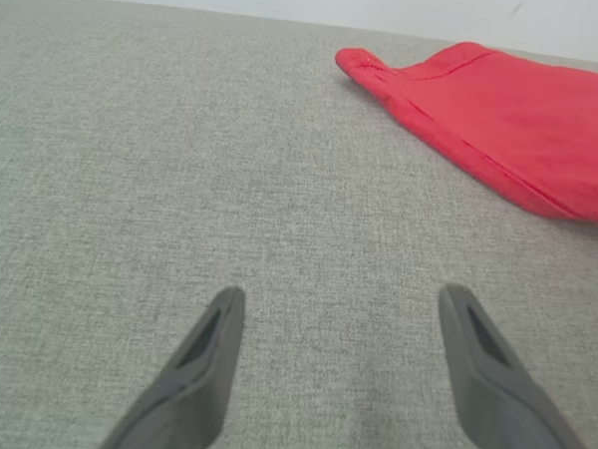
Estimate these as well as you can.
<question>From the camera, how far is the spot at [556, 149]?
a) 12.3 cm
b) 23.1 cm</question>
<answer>b</answer>
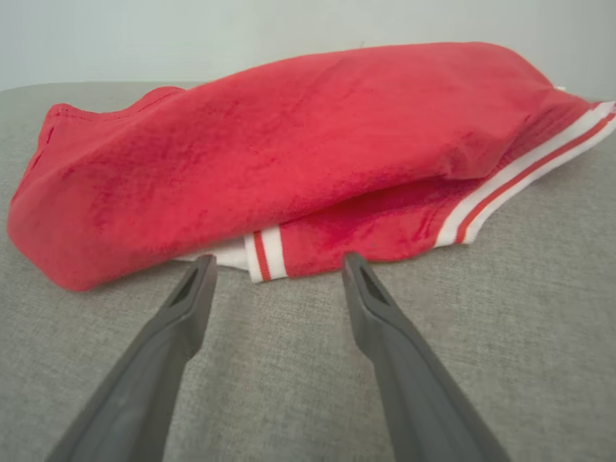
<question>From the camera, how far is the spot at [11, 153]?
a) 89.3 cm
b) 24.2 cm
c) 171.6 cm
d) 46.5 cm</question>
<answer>b</answer>
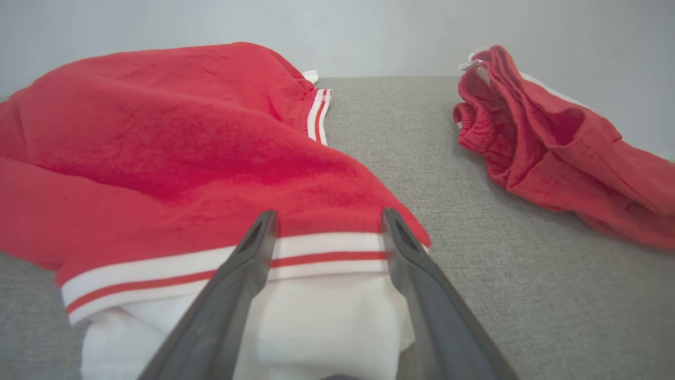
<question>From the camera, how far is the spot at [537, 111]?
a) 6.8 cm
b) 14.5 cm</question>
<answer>b</answer>
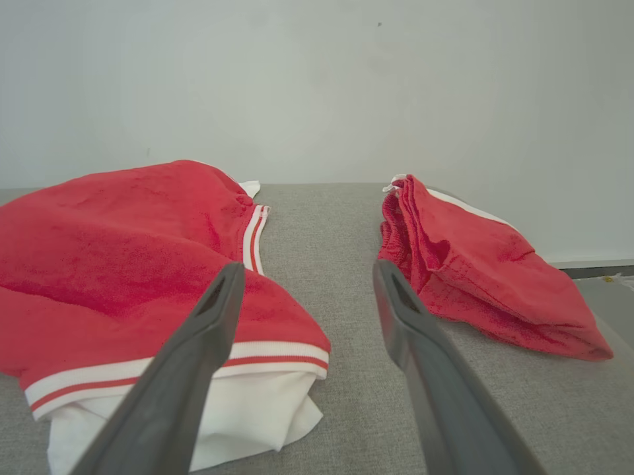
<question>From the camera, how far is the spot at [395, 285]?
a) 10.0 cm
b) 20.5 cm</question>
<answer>a</answer>
